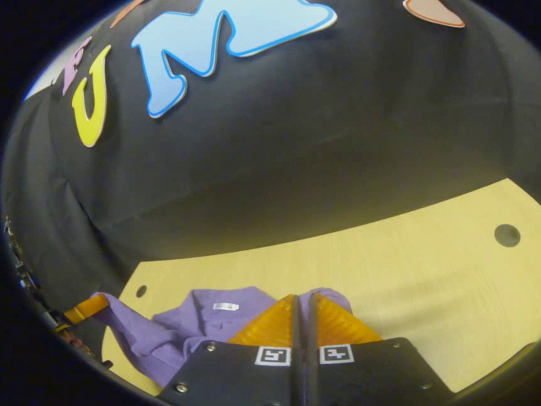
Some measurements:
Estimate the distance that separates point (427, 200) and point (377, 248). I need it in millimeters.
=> Roughly 146 millimeters in a straight line.
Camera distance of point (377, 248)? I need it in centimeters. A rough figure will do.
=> It's roughly 29 centimeters from the lens.
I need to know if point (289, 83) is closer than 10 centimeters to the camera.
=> No
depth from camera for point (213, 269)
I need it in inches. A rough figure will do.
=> Depth: 17 inches.
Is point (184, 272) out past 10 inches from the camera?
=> Yes
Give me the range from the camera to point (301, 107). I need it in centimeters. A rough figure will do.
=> Around 25 centimeters.
